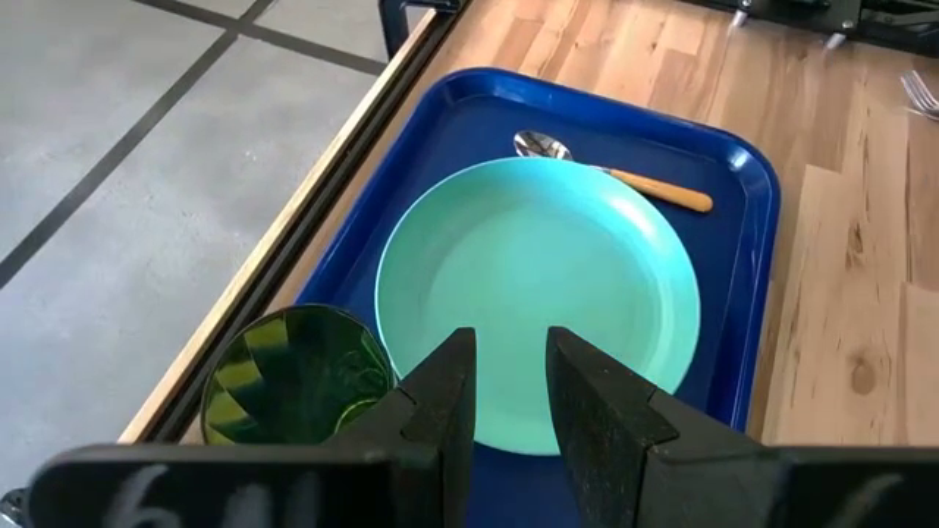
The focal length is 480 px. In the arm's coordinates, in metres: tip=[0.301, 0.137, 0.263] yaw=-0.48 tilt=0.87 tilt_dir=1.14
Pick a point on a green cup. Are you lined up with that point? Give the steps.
Green cup: at (301, 373)
Where the gripper would land if lowered vertically: (508, 478)
Error right in the picture ≈ -0.122 m
Error up in the picture ≈ 0.047 m
Picture right, in the arm's axes = (cos(yaw), sin(yaw)) = (cos(-0.48), sin(-0.48)) = (0.887, -0.462)
Picture up, in the arm's axes = (-sin(yaw), cos(yaw)) = (0.462, 0.887)
Move = error right × picture right + error up × picture up = -0.122 × (0.887, -0.462) + 0.047 × (0.462, 0.887) = (-0.087, 0.098) m
New position = tip + move = (0.301, 0.137) + (-0.087, 0.098) = (0.214, 0.235) m
Length of the move = √((-0.087)² + 0.098²) = 0.131 m
Lined up (within 0.02 m)? 0.131 ≥ 0.02, so no
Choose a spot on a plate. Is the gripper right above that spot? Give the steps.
Plate: at (533, 248)
Where the gripper would land if lowered vertically: (508, 478)
Error right in the picture ≈ 0.029 m
Error up in the picture ≈ 0.187 m
Picture right, in the arm's axes = (cos(yaw), sin(yaw)) = (cos(-0.48), sin(-0.48)) = (0.887, -0.462)
Picture up, in the arm's axes = (-sin(yaw), cos(yaw)) = (0.462, 0.887)
Move = error right × picture right + error up × picture up = 0.029 × (0.887, -0.462) + 0.187 × (0.462, 0.887) = (0.112, 0.152) m
New position = tip + move = (0.301, 0.137) + (0.112, 0.152) = (0.413, 0.289) m
Length of the move = √(0.112² + 0.152²) = 0.189 m
Lined up (within 0.02 m)? 0.189 ≥ 0.02, so no
